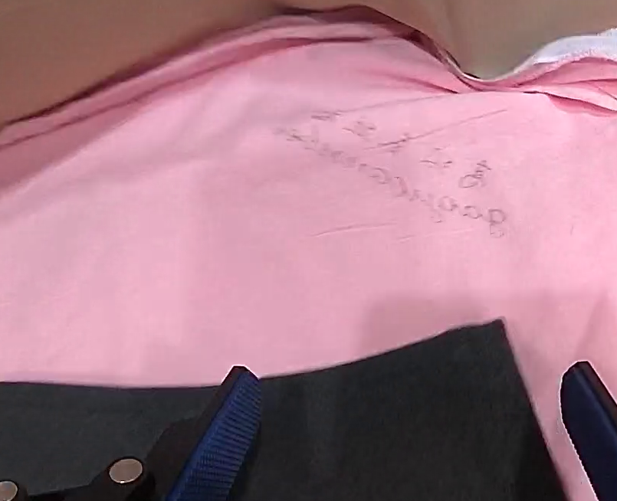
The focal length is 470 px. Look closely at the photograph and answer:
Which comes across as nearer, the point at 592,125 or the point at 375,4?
the point at 592,125

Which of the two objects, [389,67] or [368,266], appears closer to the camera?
[368,266]

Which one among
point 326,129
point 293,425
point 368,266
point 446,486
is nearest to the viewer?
point 446,486

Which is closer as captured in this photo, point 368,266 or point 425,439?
point 425,439

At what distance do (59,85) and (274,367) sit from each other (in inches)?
8.63

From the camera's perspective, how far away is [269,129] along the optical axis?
213 millimetres

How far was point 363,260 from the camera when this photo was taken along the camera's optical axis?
0.533 feet

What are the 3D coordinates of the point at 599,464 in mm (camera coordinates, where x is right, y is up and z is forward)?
(54, -42, 72)

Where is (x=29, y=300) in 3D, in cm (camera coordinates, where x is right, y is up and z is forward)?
(-14.3, -2.4, 20.9)

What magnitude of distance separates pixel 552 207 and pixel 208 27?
199 millimetres

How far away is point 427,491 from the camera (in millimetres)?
102

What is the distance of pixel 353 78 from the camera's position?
216mm

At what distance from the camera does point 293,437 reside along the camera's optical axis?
12.3 centimetres

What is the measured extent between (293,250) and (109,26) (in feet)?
0.526

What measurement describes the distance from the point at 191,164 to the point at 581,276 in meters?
0.172

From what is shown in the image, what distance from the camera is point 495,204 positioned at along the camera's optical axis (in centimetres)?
15.8

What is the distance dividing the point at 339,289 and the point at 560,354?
0.074 m

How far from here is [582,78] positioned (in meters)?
0.164

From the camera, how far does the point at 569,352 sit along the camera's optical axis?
122 mm

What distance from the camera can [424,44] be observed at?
0.703ft

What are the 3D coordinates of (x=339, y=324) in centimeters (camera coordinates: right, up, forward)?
(1.0, -2.4, 15.2)

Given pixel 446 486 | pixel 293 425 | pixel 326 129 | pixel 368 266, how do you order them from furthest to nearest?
pixel 326 129
pixel 368 266
pixel 293 425
pixel 446 486

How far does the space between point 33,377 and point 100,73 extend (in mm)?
169
